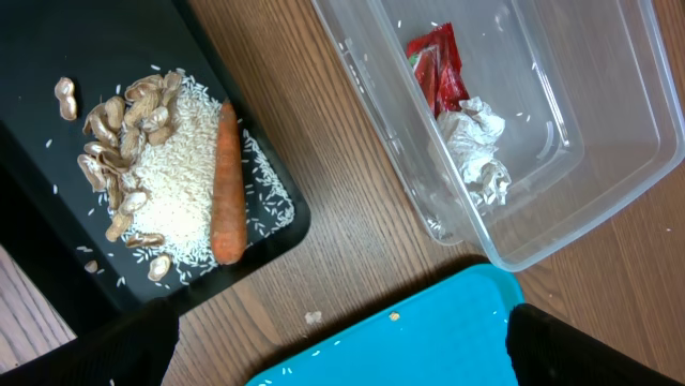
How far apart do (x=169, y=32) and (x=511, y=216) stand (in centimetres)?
33.5

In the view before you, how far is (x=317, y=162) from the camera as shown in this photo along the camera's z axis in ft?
1.002

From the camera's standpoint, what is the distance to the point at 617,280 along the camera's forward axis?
1.314 ft

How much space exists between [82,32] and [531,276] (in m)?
0.460

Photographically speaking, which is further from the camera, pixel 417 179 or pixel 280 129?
pixel 417 179

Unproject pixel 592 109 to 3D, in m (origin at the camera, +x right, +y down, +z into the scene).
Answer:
(0.226, -0.077, 0.314)

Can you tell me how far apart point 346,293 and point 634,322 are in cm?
36.3

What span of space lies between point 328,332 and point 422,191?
16.0 cm

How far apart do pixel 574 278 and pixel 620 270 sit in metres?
0.065

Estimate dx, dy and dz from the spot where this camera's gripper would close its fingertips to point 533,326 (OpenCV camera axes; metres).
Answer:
(0.047, -0.002, -0.012)

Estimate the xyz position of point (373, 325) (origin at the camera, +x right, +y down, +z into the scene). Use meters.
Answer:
(0.027, 0.126, 0.333)

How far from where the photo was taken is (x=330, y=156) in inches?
12.10

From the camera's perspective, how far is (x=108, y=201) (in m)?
0.267

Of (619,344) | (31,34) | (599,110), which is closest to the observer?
(31,34)

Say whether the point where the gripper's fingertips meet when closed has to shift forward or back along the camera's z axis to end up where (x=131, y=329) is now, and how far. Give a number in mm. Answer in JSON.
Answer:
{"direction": "back", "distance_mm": 20}

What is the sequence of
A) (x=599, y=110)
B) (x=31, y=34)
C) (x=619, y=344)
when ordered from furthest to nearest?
(x=619, y=344) > (x=599, y=110) > (x=31, y=34)

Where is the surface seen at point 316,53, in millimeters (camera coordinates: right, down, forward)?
(-24, -119, 294)

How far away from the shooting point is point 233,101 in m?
0.279

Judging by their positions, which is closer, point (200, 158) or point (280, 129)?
point (200, 158)

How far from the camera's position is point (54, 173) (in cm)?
25.9

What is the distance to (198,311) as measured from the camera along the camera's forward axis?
29.8 cm

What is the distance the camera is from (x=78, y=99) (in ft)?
0.839

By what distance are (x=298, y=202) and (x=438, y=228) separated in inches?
5.44

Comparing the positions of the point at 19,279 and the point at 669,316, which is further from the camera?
the point at 669,316

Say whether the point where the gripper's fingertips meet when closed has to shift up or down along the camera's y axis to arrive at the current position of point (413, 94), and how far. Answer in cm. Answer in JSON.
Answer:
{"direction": "up", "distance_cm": 9.4}

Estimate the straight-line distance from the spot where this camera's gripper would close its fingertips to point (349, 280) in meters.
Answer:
0.235

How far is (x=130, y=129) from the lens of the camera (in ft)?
0.850
